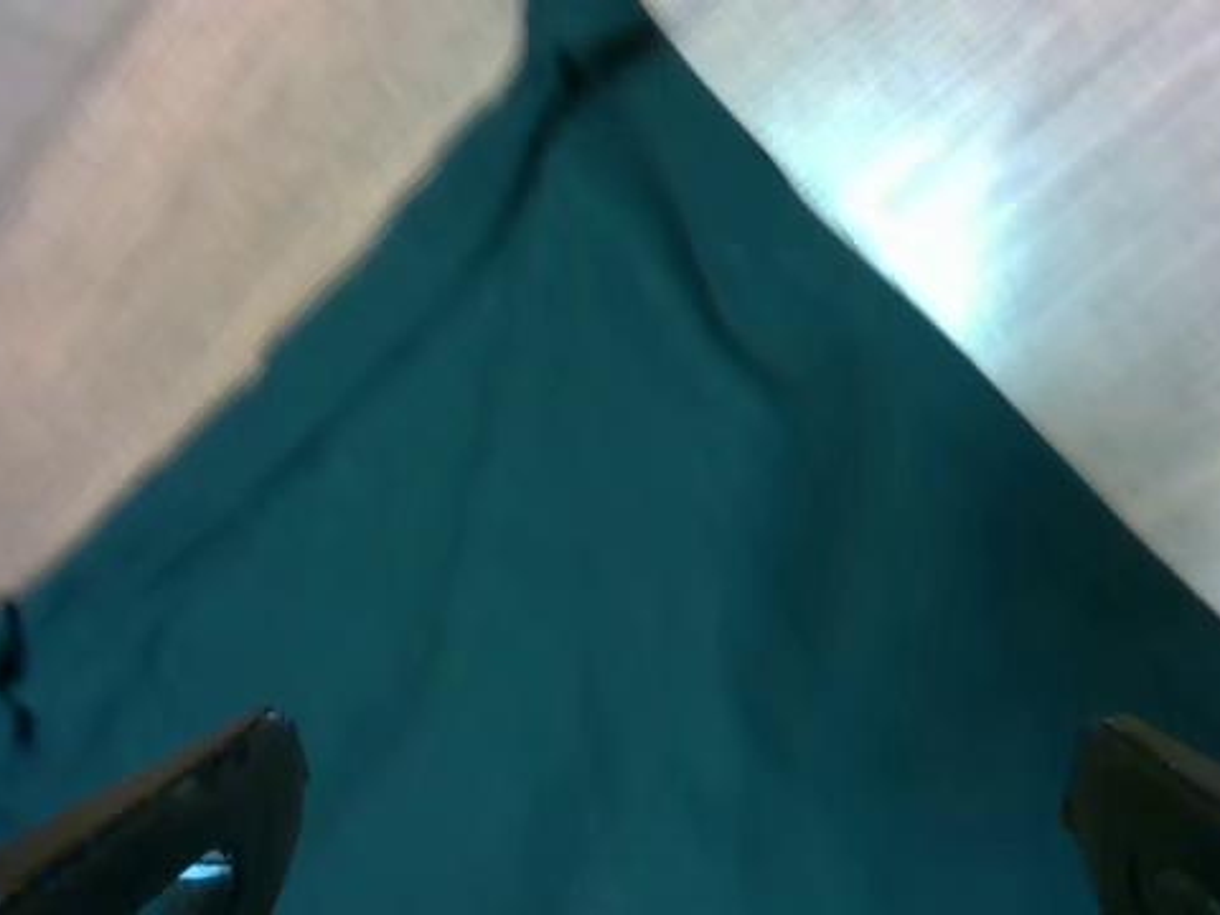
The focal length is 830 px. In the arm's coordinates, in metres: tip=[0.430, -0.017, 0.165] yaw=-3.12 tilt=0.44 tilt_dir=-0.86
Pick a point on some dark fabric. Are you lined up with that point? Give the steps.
Dark fabric: at (687, 608)
Spot straight below the gripper: (846, 517)
Offset right in the image ≈ -0.053 m
Offset up in the image ≈ -0.034 m
Image right, in the arm's axes = (cos(yaw), sin(yaw)) = (cos(-3.12), sin(-3.12)) = (-1.000, -0.022)
Image up, in the arm's axes = (-sin(yaw), cos(yaw)) = (0.022, -1.000)
Move = offset right * image right + offset up * image up = -0.053 * (-1.000, -0.022) + (-0.034) * (0.022, -1.000) = (0.052, 0.035) m
Target = tip + move = (0.430, -0.017) + (0.052, 0.035) = (0.482, 0.018) m
Length of the move = sqrt(0.052^2 + 0.035^2) = 0.063 m
Lined up (within 0.02 m)? 0.063 >= 0.02, so no
